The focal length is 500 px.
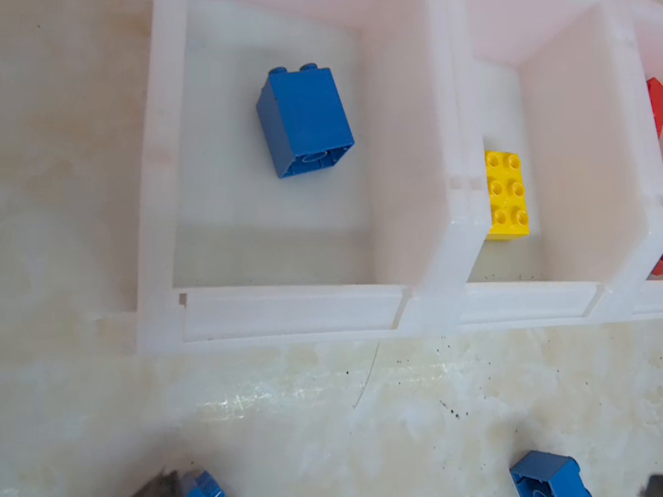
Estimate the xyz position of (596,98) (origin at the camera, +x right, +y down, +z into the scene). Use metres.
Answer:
(0.155, -0.082, 0.266)

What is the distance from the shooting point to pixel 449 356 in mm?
275

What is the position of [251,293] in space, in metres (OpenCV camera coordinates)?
(-0.029, 0.016, 0.204)

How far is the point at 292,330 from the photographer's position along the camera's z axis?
21.7 centimetres

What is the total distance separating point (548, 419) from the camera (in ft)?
0.94

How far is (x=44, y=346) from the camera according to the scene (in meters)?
0.22

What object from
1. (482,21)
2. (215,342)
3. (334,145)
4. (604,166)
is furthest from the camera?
(482,21)

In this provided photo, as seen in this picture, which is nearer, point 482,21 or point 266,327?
point 266,327

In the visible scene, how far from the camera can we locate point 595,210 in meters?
0.27

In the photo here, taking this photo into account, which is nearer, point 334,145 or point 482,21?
point 334,145

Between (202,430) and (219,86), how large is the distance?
0.502ft

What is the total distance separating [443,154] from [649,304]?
180mm

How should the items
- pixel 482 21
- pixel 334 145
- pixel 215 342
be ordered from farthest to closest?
pixel 482 21, pixel 334 145, pixel 215 342

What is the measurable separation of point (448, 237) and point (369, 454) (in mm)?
113

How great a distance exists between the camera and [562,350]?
300 millimetres

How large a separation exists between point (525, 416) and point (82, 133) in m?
0.27

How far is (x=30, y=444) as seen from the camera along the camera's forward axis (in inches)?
8.42

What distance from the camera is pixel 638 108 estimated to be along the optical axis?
0.25m

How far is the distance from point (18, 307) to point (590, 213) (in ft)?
0.92

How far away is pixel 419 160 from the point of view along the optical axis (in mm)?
223

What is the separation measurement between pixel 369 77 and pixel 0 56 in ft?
0.55

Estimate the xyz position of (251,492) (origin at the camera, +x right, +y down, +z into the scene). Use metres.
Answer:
(-0.032, 0.098, 0.233)
